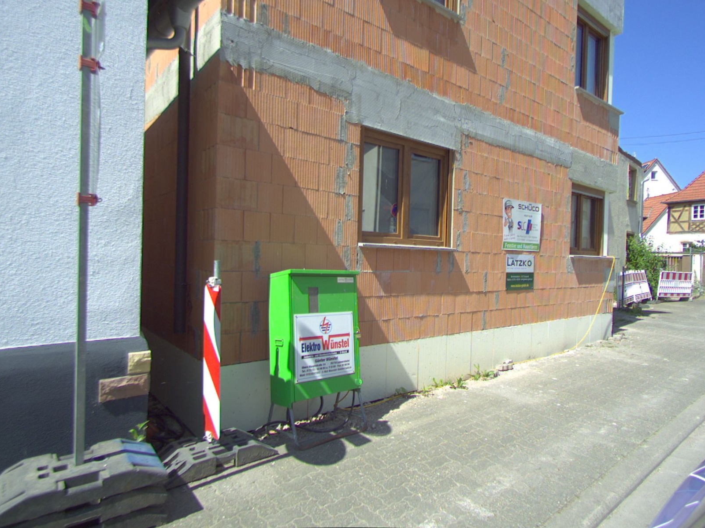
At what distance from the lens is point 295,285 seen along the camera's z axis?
11.2 ft

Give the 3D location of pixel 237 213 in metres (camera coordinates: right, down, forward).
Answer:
(-0.97, -0.41, 3.69)

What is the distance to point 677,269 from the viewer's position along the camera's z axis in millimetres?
17543

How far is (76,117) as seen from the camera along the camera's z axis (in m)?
2.55

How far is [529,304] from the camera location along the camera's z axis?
21.5ft

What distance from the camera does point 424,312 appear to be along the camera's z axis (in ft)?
16.8

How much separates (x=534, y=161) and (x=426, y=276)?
2813 millimetres

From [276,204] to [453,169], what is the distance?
99.9 inches

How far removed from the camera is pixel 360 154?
4.50 metres

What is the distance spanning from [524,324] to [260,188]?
454 centimetres

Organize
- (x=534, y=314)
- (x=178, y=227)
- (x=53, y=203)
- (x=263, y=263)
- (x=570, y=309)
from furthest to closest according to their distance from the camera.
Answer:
(x=53, y=203) > (x=570, y=309) > (x=534, y=314) > (x=178, y=227) > (x=263, y=263)

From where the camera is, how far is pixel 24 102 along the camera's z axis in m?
2.40

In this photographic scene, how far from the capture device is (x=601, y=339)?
779cm

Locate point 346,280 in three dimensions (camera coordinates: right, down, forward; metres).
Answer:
(-0.06, 0.16, 4.41)

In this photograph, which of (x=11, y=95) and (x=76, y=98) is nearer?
(x=11, y=95)

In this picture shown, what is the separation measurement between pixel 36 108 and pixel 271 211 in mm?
1847

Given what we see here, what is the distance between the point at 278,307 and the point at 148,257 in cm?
101

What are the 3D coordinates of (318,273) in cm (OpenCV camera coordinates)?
(-33, 8, 419)

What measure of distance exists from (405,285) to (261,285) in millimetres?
1775

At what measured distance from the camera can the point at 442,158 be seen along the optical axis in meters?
5.34

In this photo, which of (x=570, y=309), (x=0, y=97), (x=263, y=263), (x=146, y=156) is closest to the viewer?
(x=0, y=97)

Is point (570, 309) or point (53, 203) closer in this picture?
point (570, 309)

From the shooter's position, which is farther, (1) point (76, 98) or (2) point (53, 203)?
(2) point (53, 203)
